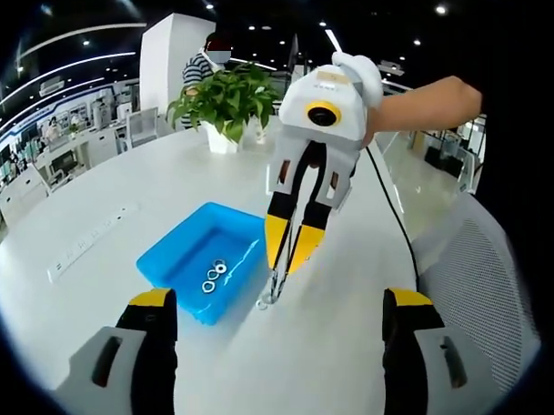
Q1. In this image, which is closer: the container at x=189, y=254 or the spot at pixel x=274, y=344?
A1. the spot at pixel x=274, y=344

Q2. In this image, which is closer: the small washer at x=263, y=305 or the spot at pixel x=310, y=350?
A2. the spot at pixel x=310, y=350

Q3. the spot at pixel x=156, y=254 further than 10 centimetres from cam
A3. yes

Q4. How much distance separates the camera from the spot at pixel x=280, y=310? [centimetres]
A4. about 21.6 centimetres

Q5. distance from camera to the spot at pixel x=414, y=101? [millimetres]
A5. about 186 millimetres

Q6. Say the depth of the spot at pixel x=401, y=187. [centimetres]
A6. about 237.8 centimetres

